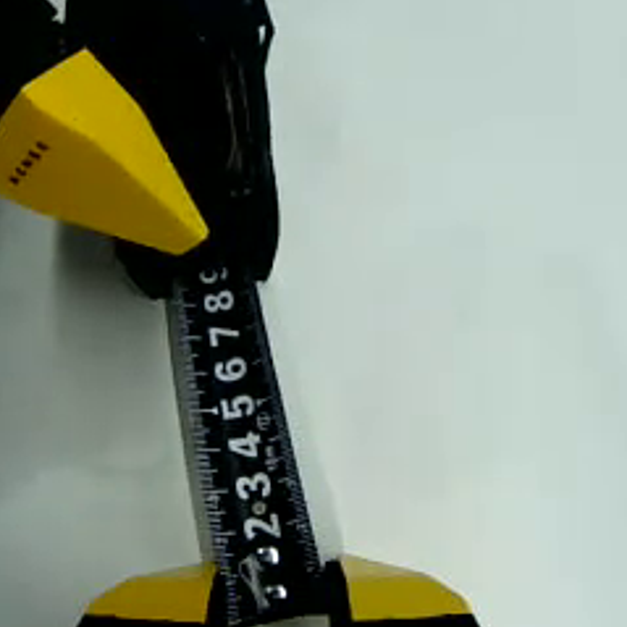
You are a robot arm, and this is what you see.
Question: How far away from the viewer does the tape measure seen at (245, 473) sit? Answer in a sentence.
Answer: Seen from the camera, the tape measure seen at (245, 473) lies at a depth of 0.124 m.

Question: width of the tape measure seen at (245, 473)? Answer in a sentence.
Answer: The real-world width of the tape measure seen at (245, 473) is close to 0.025 m.

